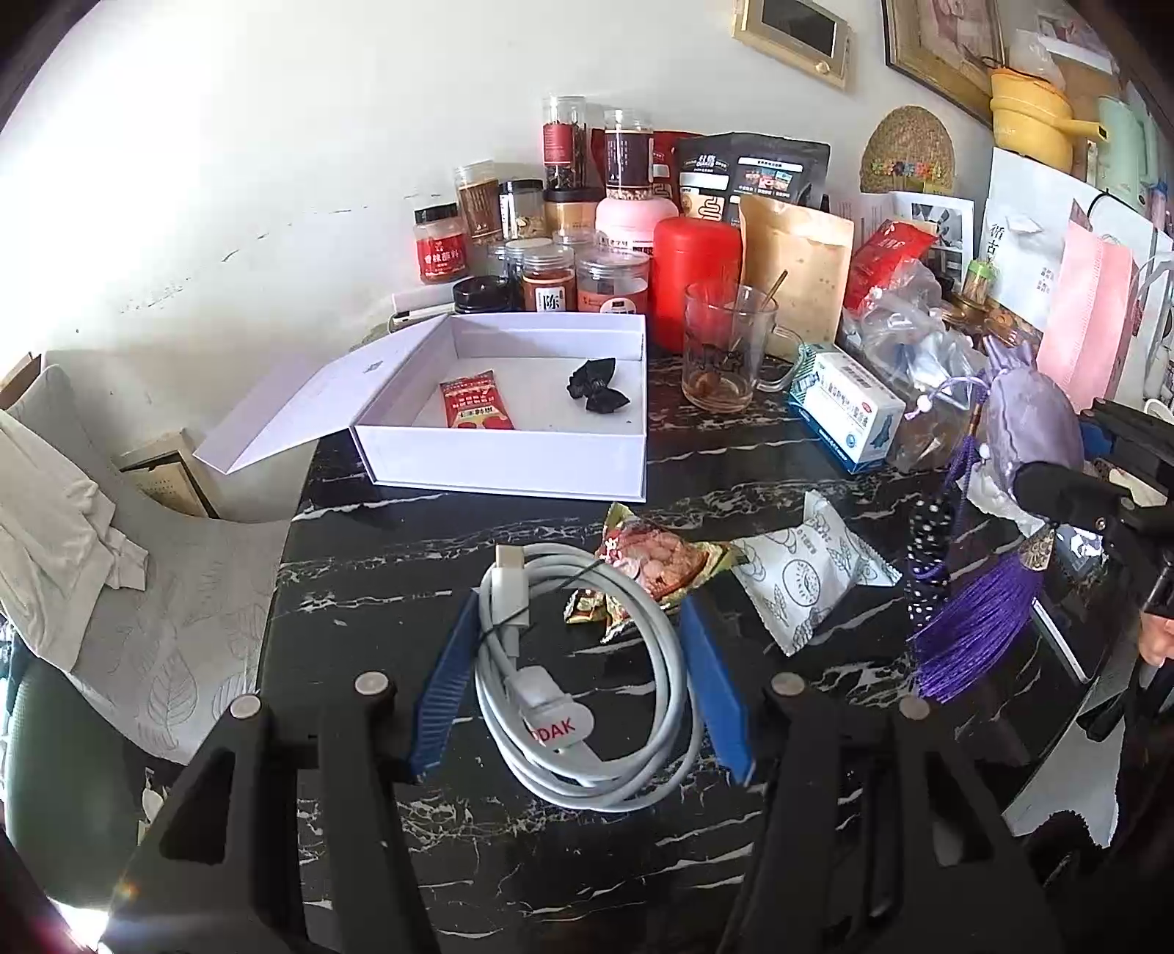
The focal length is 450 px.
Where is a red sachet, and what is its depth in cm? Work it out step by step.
Location: (476, 403)
Endpoints: (445, 414), (502, 399)
Span in pixels = √((502 - 445)² + (414 - 399)²) = 59 px
Actual span ≈ 5.6 cm
Distance from the camera = focal length · actual span / span in pixels = 450 · 5.6 / 59 = 42.7 cm
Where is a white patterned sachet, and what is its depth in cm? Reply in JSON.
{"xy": [806, 580], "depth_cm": 23.2}
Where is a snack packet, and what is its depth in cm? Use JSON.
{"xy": [653, 565], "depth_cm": 22.4}
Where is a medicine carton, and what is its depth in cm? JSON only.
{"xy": [850, 412], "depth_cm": 34.3}
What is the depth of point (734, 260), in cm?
43.5
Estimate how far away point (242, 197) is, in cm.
43.4
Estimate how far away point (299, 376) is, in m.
0.520
